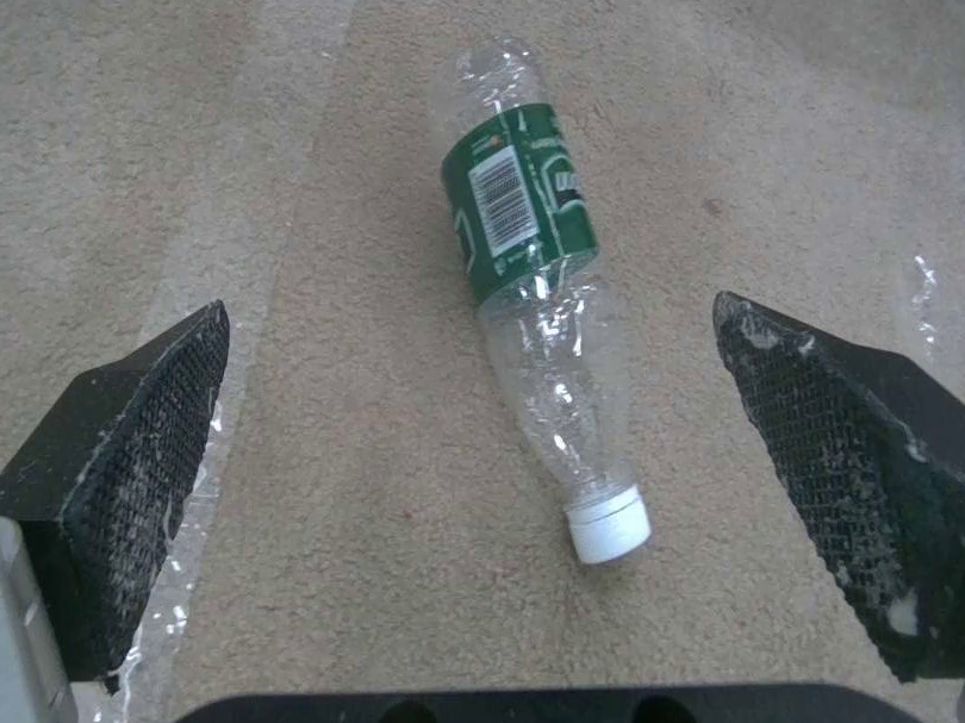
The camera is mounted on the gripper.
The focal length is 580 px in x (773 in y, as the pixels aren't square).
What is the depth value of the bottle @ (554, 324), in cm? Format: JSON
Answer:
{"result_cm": 24.5}
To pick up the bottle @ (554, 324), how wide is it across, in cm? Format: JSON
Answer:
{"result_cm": 5.5}
